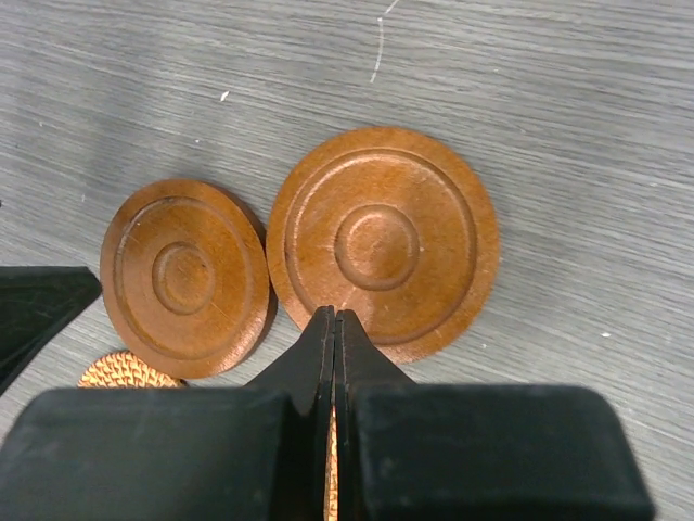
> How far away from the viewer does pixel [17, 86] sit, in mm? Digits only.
265
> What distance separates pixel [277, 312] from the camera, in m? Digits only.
0.226
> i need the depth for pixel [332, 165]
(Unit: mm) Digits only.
199
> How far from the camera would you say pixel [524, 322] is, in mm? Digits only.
190
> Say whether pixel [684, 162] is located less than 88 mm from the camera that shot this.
no
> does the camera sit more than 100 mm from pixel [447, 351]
yes
